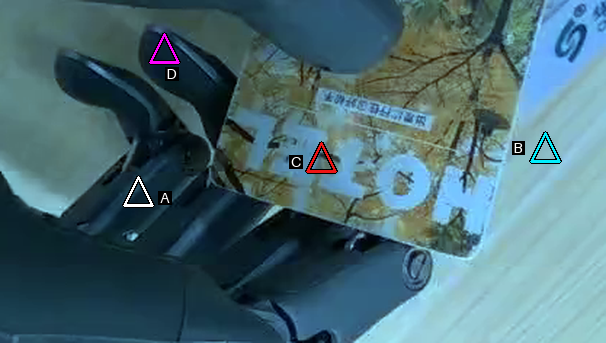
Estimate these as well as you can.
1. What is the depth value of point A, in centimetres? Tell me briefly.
Depth: 14.4 centimetres.
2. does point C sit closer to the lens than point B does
yes
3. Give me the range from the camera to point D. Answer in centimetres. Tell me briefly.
That's 13.6 centimetres.
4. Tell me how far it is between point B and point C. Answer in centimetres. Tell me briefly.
About 8.4 centimetres apart.
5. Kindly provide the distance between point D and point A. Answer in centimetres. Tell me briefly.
Roughly 3.2 centimetres in a straight line.
